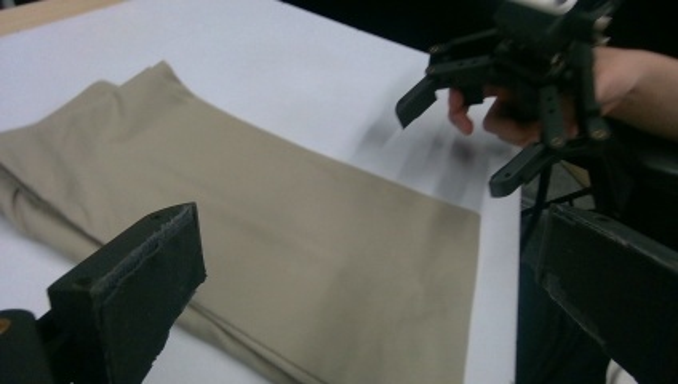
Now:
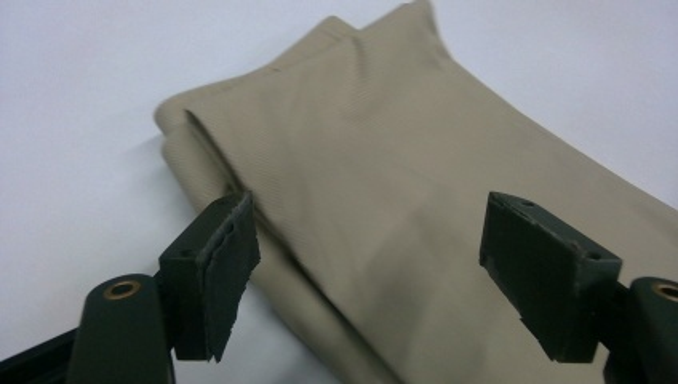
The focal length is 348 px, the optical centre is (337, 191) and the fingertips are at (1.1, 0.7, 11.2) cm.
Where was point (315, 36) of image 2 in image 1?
[85, 94]
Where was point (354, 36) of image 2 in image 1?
[114, 90]
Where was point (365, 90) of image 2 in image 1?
[125, 122]
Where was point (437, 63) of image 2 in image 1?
[182, 98]
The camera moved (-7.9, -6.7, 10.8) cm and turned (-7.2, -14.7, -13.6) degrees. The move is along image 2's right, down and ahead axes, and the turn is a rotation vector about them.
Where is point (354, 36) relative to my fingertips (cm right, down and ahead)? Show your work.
In image 1: (114, 90)
Lens distortion: small
Corrected for the turn = (114, 90) rotated by (7.2, 14.7, 13.6) degrees = (248, 18)
Parallax in x = 248 − 354 = -106 px
Pixels from centre = 248 − 337 = -89 px
Depth = (focal length × move right − pixels from centre × move ahead) / parallax = (348 × (-7.9) − (-89) × 10.8) / (-106) = (-2749.2 − (-961.2)) / (-106) = -1788 / (-106) = 16.9 cm
Right of the camera = (x − centre x) × depth / focal length = (354 − 337) × 16.9 / 348 = 0.8 cm
Down from the camera = (y − centre y) × depth / focal length = (36 − 191) × 16.9 / 348 = -7.5 cm
Offset = (right, down, depth) − fingertips = (0.8, -7.5, 16.9) − (1.1, 0.7, 11.2) = (-0.3, -8.2, 5.7) cm
Between the fingers? no
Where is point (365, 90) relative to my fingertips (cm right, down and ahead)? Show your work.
In image 1: (125, 122)
Lens distortion: small
Corrected for the turn = (125, 122) rotated by (7.2, 14.7, 13.6) degrees = (251, 50)
Parallax in x = 251 − 365 = -114 px
Pixels from centre = 251 − 337 = -86 px
Depth = (focal length × move right − pixels from centre × move ahead) / parallax = (348 × (-7.9) − (-86) × 10.8) / (-114) = (-2749.2 − (-928.8)) / (-114) = -1820.4 / (-114) = 16.0 cm
Right of the camera = (x − centre x) × depth / focal length = (365 − 337) × 16.0 / 348 = 1.3 cm
Down from the camera = (y − centre y) × depth / focal length = (90 − 191) × 16.0 / 348 = -4.6 cm
Offset = (right, down, depth) − fingertips = (1.3, -4.6, 16.0) − (1.1, 0.7, 11.2) = (0.2, -5.3, 4.8) cm
Between the fingers? no
